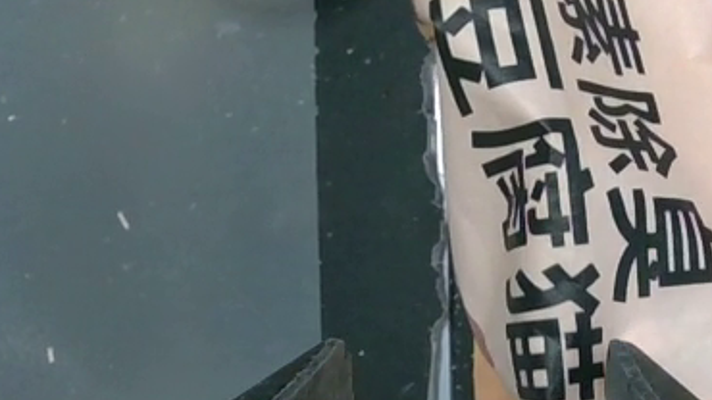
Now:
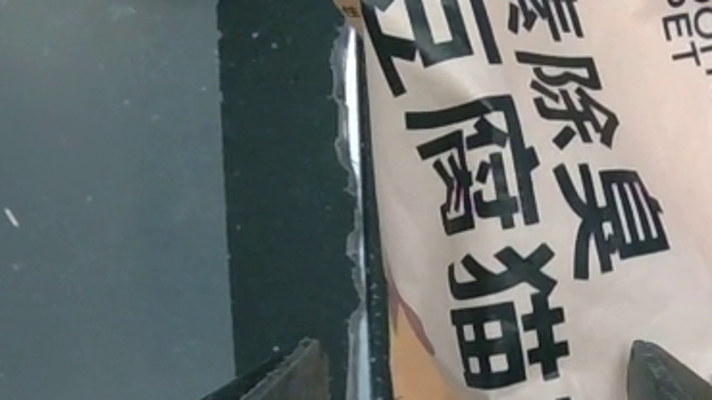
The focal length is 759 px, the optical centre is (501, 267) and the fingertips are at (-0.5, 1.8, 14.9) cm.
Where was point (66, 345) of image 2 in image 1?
[169, 341]
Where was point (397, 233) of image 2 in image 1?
[463, 246]
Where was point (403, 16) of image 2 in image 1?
[472, 41]
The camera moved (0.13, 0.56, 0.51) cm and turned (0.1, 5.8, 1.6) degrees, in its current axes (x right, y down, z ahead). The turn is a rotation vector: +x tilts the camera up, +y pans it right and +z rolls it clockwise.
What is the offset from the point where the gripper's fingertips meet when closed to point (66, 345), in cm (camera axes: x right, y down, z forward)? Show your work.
In image 1: (169, 341)
Lens distortion: small
With the camera's turn undone = (169, 341) rotated by (-0.1, -5.8, -1.6) degrees = (75, 357)
Disparity in y = 357 - 345 = 12 px
Pixels from centre = 357 - 267 = 90 px
Depth = (focal length * move down - pixels from centre * move ahead) / disparity = (759 * 0.56 - 90 * 0.51) / 12 = (425.04 - 45.9) / 12 = 379.14 / 12 = 31.6 cm
Right of the camera: about -18.3 cm
Down from the camera: about 3.3 cm
Offset = (right, down, depth) - fingertips = (-18.3, 3.3, 31.6) - (-0.5, 1.8, 14.9) = (-17.8, 1.5, 16.7) cm
Between the fingers? no
